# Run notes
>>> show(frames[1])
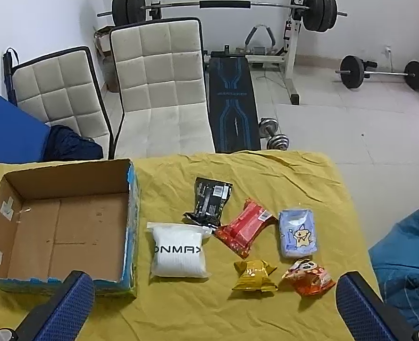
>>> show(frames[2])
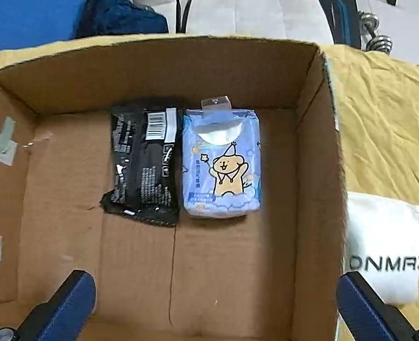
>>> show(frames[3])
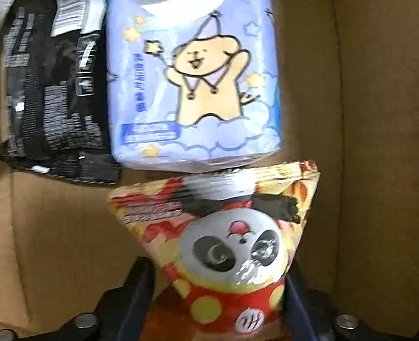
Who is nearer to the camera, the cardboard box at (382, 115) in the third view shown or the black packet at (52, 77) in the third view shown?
The cardboard box.
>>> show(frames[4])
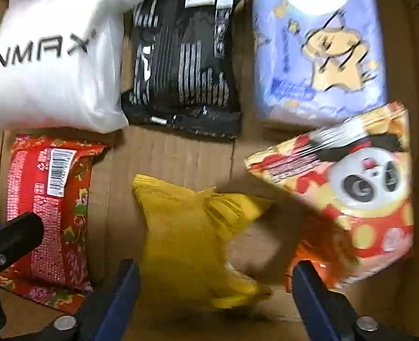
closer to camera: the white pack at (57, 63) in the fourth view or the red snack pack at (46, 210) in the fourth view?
The white pack.
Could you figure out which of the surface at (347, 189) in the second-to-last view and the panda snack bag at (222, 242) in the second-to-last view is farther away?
The surface at (347, 189) in the second-to-last view.
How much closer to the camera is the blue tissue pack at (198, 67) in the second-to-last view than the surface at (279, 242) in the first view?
45.9 cm.
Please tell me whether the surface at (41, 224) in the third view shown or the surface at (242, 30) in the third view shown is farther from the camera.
The surface at (41, 224) in the third view shown.
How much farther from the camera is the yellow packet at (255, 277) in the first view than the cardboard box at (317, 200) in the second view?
26.2 cm.
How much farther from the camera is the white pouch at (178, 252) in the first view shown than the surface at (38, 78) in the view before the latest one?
38.9 cm.
